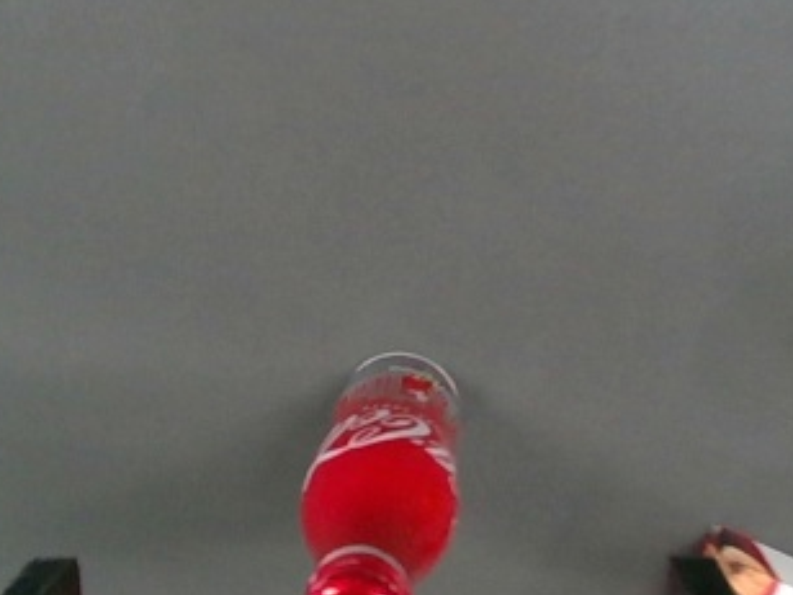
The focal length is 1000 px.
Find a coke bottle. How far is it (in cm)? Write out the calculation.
Pixel: (377, 498)
Edges: (302, 513), (453, 516)
Span in pixels = √((453 − 302)² + (516 − 513)²) = 151 px
Actual span ≈ 4.9 cm
Distance = focal length × actual span ÷ span in pixels = 1000 × 4.9 ÷ 151 = 32.5 cm
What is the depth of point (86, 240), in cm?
42.8
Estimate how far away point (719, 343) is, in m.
0.432
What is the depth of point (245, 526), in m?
0.444
